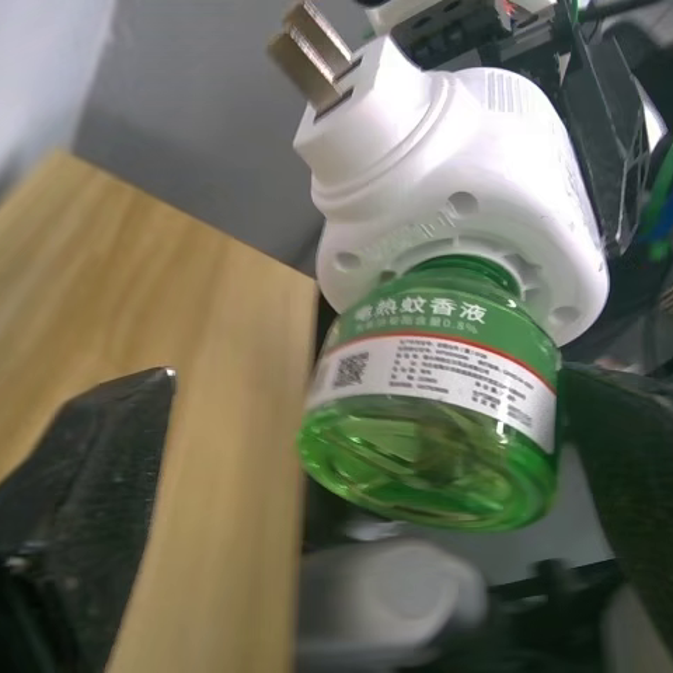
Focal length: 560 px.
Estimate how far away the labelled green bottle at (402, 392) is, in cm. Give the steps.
Physical size: about 3.9 cm
Endpoints: (313, 390), (554, 396)
Size in pixels = sqrt((554 - 313)^2 + (396 - 390)^2) = 241 px
Distance from the camera = focal length * physical size / size in pixels = 560 * 3.9 / 241 = 9.1 cm
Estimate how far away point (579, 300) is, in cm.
11.0
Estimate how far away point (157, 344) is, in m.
0.415
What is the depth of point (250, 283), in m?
0.518
